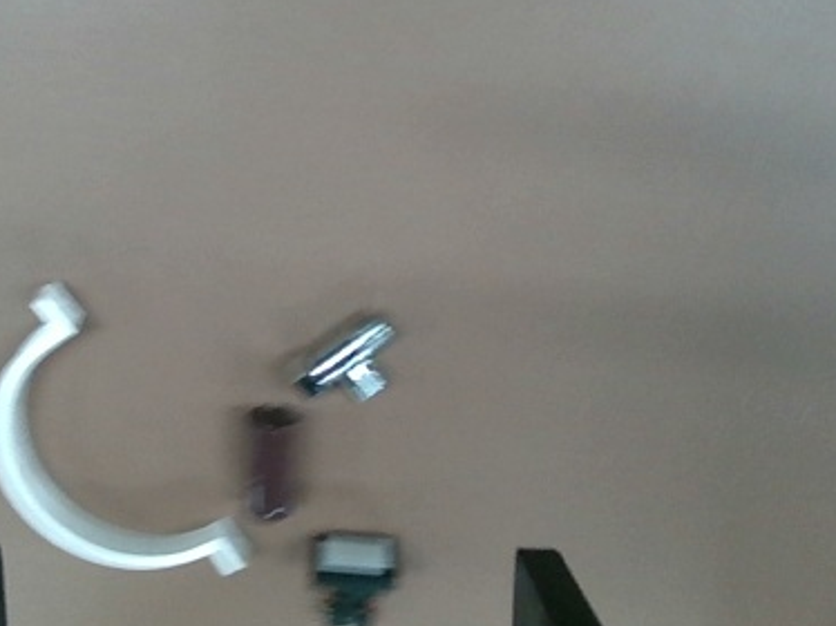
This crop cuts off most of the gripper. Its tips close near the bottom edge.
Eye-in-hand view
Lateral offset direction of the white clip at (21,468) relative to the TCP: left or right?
left
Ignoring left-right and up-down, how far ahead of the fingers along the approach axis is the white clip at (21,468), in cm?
33.8 centimeters
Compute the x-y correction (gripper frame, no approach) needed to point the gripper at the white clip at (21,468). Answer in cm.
left by 16.2 centimeters, down by 8.5 centimeters
